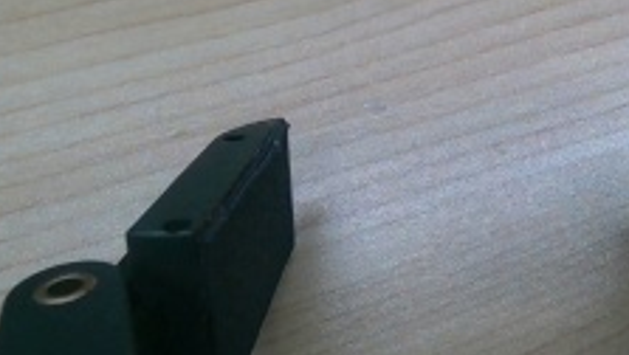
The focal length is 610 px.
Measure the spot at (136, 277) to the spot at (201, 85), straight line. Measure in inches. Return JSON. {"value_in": 2.6}
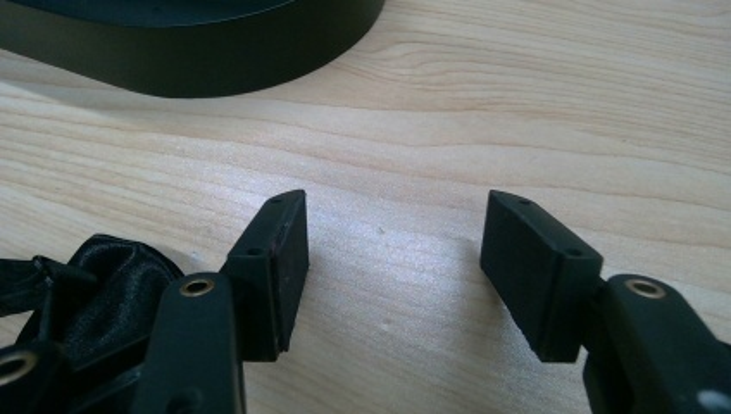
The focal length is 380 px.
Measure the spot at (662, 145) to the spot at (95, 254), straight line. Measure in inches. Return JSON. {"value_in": 7.3}
